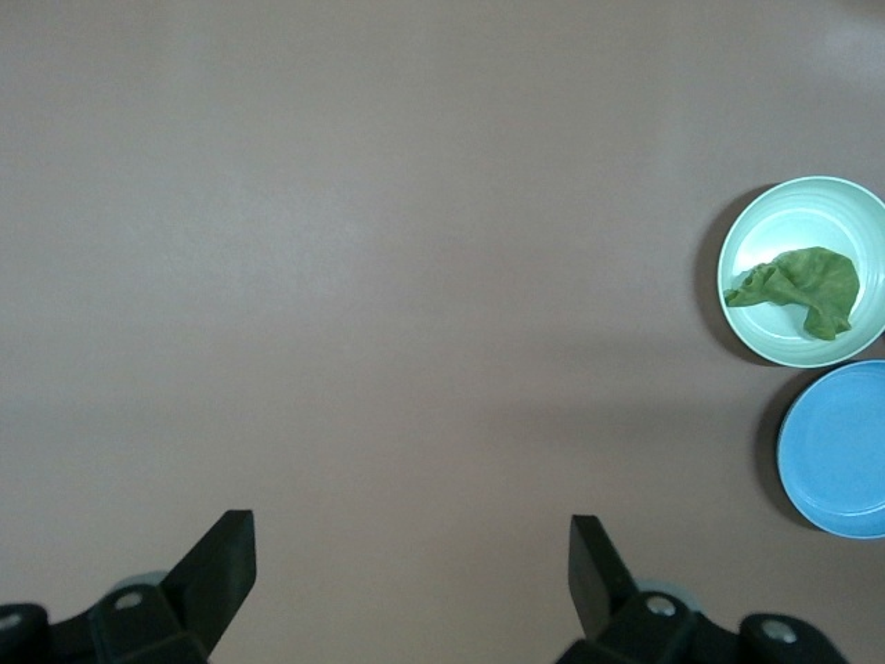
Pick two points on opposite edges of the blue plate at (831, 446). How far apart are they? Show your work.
Real size ~ 17.8 cm
Opposite edges: (831, 372), (831, 531)
Size in pixels = 531 - 372 = 159 px
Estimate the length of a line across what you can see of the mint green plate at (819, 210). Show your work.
Real size ~ 19.9 cm
Opposite edges: (801, 179), (801, 367)
Size in pixels = 367 - 179 = 188 px
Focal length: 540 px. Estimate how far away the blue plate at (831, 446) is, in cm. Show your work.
Depth = focal length * real size / size in pixels = 540 * 17.8 / 159 = 60.5 cm
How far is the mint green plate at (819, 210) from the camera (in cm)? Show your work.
Depth = focal length * real size / size in pixels = 540 * 19.9 / 188 = 57.2 cm
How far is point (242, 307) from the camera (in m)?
0.578
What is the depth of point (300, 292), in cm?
57.7
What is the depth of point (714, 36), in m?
0.559
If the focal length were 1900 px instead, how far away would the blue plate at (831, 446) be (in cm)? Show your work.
Depth = focal length * real size / size in pixels = 1900 * 17.8 / 159 = 212.7 cm
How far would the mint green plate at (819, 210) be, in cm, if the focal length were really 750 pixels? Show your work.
Depth = focal length * real size / size in pixels = 750 * 19.9 / 188 = 79.4 cm
